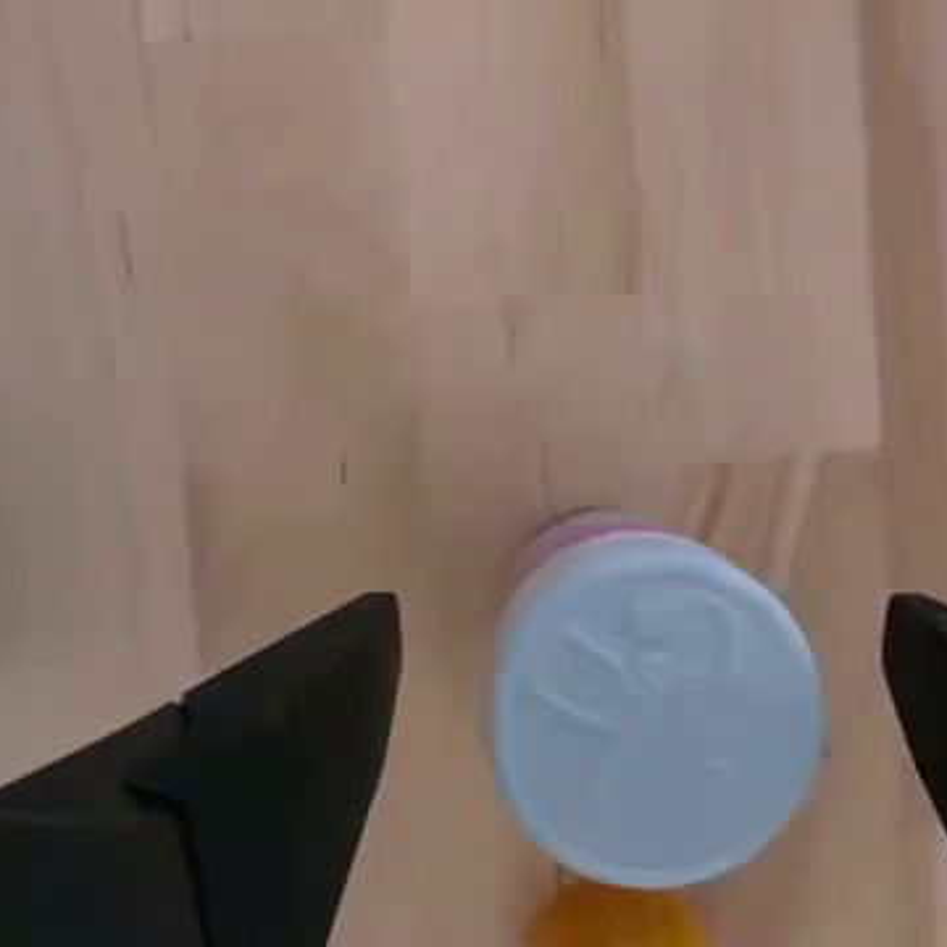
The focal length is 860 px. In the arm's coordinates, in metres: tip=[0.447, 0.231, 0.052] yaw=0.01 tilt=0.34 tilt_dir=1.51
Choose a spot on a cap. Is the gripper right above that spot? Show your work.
Cap: pixel (656, 724)
Spot straight below the gripper: (657, 623)
Gap right in the picture ≈ -0.002 m
Gap up in the picture ≈ -0.008 m
Picture right, in the arm's axes = (cos(yaw), sin(yaw)) = (cos(0.01), sin(0.01)) = (1.000, 0.010)
Picture up, in the arm's axes = (-sin(yaw), cos(yaw)) = (-0.010, 1.000)
Move = gap right · picture right + gap up · picture up = -0.002 · (1.000, 0.010) + (-0.008) · (-0.010, 1.000) = (-0.002, -0.008) m
Target = tip + move = (0.447, 0.231) + (-0.002, -0.008) = (0.445, 0.223) m
Length of the move = √((-0.002)² + (-0.008)²) = 0.008 m
Lined up (within 0.02 m)? 0.008 < 0.02, so yes
